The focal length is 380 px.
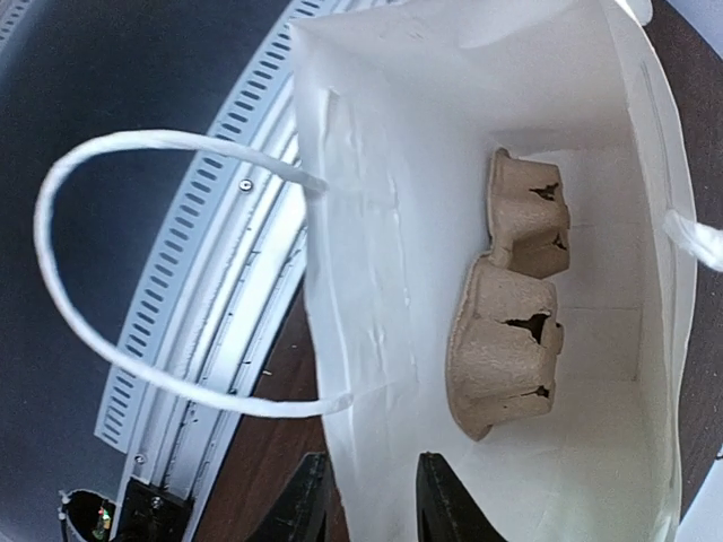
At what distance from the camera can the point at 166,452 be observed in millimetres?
294

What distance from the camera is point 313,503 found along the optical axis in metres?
0.073

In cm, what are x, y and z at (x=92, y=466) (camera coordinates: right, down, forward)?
(-27.9, 20.1, 28.2)

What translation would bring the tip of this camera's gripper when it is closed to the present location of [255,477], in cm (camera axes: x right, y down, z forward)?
(-10.4, 13.7, 21.4)

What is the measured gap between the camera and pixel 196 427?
298 mm

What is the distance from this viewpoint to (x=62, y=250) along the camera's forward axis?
0.277 m

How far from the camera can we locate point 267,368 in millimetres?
306

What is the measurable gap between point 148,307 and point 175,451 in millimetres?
135

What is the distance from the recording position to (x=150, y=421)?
29.1 centimetres

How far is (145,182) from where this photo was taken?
11.31 inches

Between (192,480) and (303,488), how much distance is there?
12.23 inches

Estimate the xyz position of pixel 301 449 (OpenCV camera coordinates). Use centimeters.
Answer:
(-5.9, 16.1, 31.1)

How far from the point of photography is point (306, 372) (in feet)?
1.017

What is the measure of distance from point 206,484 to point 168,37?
1.395 ft

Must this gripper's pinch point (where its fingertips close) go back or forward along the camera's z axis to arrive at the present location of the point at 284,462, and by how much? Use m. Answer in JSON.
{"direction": "forward", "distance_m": 0.217}

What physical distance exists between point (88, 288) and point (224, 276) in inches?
5.33

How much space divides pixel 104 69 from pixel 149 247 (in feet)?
0.626

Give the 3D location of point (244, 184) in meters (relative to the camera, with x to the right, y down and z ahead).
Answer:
(-0.100, -0.069, 0.298)

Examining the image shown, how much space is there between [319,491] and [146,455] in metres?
0.316

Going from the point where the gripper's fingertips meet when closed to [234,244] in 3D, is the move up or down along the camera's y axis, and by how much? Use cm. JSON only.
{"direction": "up", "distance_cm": 7.4}

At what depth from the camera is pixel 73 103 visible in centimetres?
27.4

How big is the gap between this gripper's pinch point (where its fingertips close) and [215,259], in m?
0.249
